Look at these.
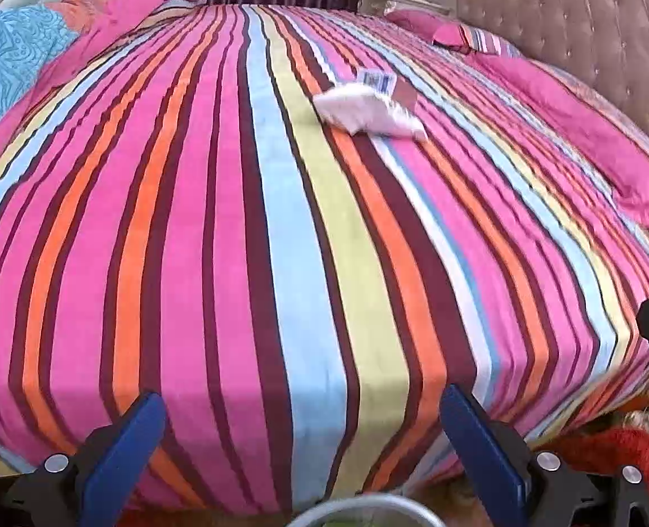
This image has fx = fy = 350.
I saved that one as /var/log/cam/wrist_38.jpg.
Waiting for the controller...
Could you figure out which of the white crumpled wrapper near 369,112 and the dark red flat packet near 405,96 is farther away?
The dark red flat packet is deeper.
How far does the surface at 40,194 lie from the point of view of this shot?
Its depth is about 0.219 meters.
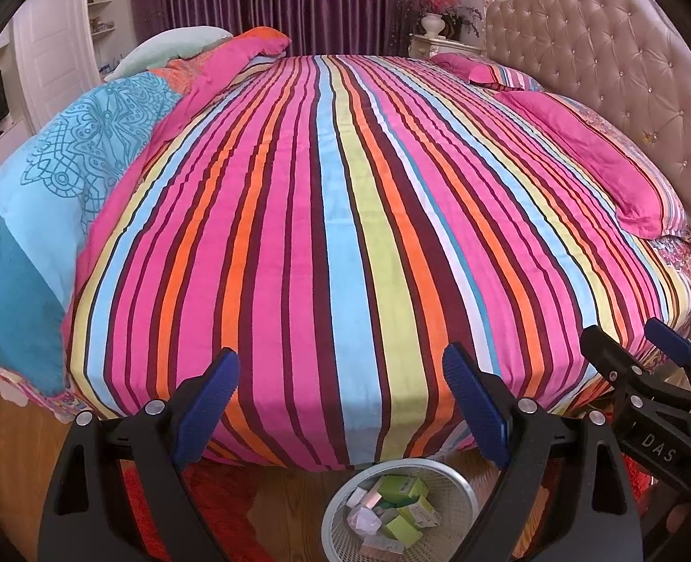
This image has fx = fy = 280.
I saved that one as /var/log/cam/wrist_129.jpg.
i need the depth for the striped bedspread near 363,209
It's 0.307 meters away.
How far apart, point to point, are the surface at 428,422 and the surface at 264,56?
About 1.214 meters.
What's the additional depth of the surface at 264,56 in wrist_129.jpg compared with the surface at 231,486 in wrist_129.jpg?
Close to 0.501 meters.
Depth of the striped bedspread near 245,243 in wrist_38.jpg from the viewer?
0.216 meters, roughly.
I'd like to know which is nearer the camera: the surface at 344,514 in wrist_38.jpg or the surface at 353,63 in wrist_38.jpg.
The nearer one is the surface at 344,514 in wrist_38.jpg.
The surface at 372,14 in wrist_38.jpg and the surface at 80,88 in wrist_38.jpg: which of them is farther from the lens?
That's the surface at 372,14 in wrist_38.jpg.
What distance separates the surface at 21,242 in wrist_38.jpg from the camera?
Looks like 0.185 meters.
